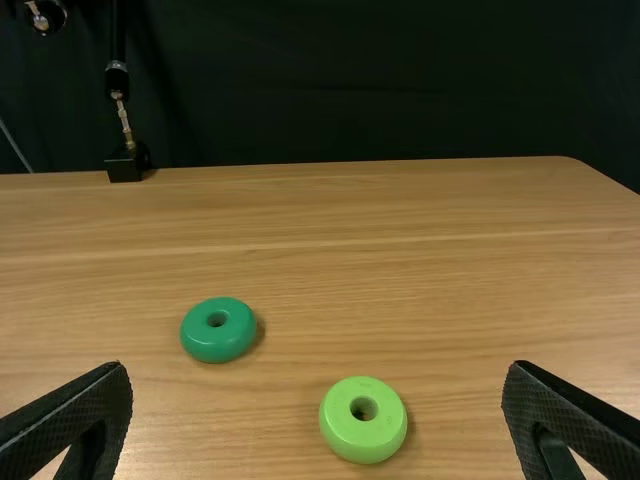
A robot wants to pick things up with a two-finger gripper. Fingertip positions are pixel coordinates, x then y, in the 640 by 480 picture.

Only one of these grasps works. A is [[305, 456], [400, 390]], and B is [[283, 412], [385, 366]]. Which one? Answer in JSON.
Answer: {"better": "A", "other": "slips"}

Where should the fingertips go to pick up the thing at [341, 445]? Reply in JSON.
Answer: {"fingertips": [[303, 417], [422, 437]]}

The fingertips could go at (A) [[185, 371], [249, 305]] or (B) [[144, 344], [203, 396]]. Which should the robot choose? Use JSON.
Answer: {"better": "A", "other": "misses"}

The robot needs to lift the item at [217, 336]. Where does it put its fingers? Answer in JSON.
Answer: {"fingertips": [[167, 348], [269, 323]]}

